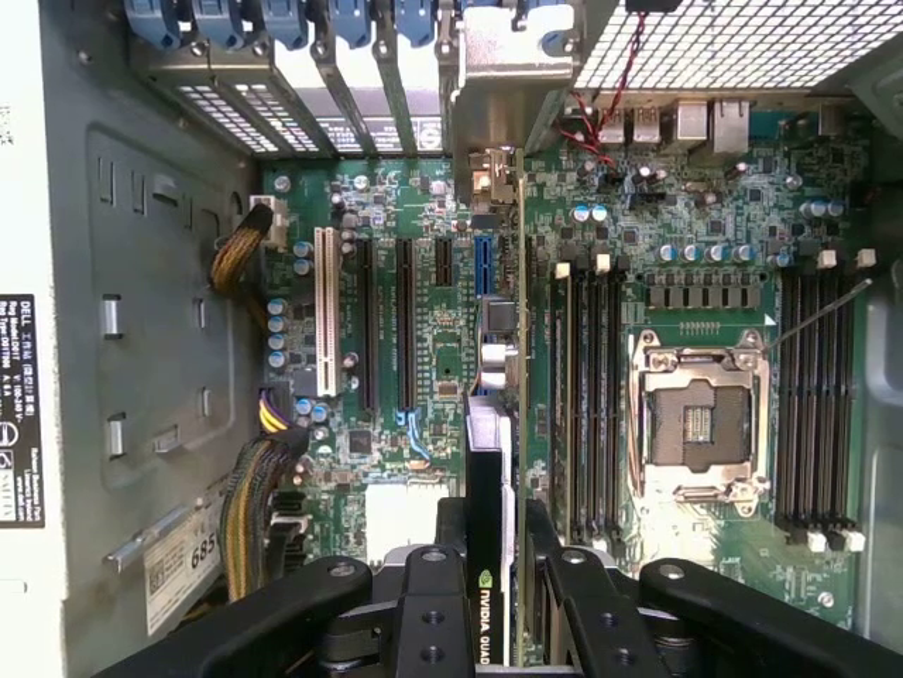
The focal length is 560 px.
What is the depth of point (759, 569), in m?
0.30
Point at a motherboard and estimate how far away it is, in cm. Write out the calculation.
Position in the image: (679, 444)
Edges: (265, 347), (860, 371)
Span in pixels = sqrt((860 - 265)^2 + (371 - 347)^2) = 595 px
Physical span ≈ 31.8 cm
Distance from the camera = focal length * physical span / span in pixels = 560 * 31.8 / 595 = 29.9 cm
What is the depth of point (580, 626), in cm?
8.8
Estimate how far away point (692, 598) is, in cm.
10.0
